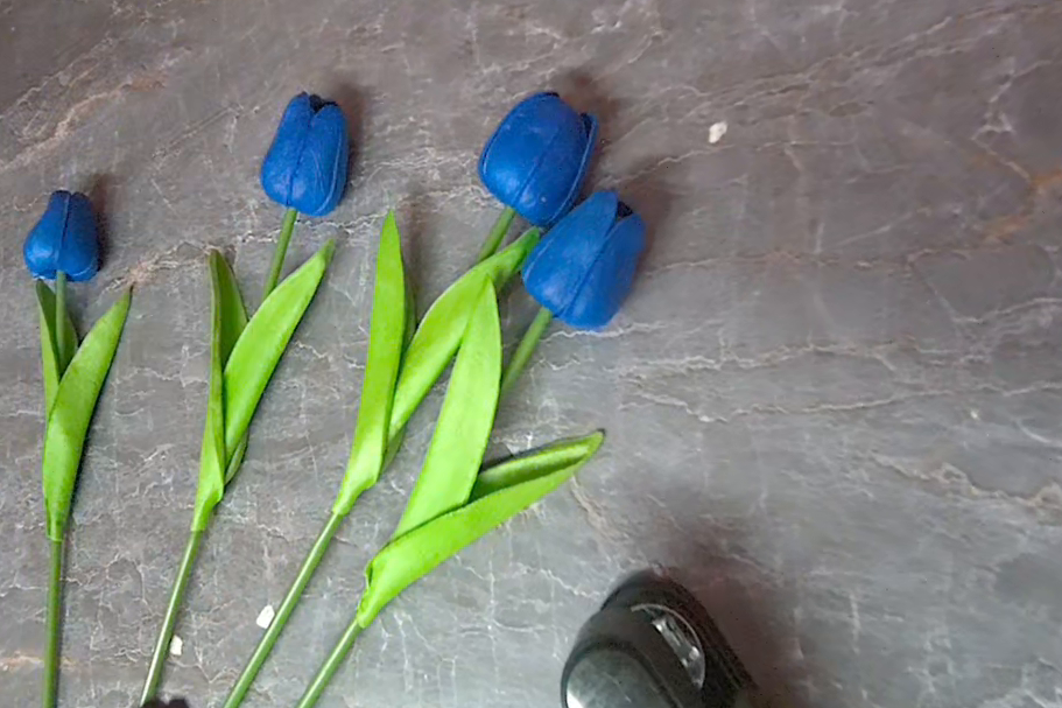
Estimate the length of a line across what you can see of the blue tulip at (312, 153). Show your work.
True size ≈ 4.3 cm
Edge pixels: (291, 209), (332, 103)
Apparent size = √((332 - 291)² + (209 - 103)²) = 114 px
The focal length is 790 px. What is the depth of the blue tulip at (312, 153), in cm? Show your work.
Depth = focal length · true size / apparent size = 790 · 4.3 / 114 = 29.8 cm
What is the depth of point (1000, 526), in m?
0.213
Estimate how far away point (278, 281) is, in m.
0.343
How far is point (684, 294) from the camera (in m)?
0.264
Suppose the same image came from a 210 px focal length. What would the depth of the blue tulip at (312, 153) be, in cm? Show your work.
Depth = focal length · true size / apparent size = 210 · 4.3 / 114 = 7.9 cm
